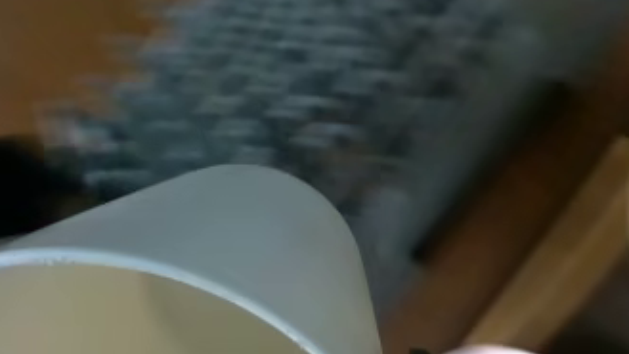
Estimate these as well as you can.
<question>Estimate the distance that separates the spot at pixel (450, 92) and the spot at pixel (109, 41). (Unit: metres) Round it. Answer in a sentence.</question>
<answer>The real-world distance between the spot at pixel (450, 92) and the spot at pixel (109, 41) is approximately 0.59 m.</answer>
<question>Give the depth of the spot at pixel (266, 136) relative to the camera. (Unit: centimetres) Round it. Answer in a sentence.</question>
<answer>The spot at pixel (266, 136) sits 56 cm from the camera.</answer>
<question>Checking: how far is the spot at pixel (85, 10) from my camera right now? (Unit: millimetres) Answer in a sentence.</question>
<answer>Along the camera's viewing axis, the spot at pixel (85, 10) is 787 mm out.</answer>
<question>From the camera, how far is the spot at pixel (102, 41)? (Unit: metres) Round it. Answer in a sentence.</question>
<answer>From where the picture was taken, the spot at pixel (102, 41) is about 0.81 m away.</answer>
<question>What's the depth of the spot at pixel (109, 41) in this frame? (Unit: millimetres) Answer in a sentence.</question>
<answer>The spot at pixel (109, 41) has a depth from the camera of 811 mm.</answer>
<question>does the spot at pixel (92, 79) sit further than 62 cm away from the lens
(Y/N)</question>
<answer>Y</answer>
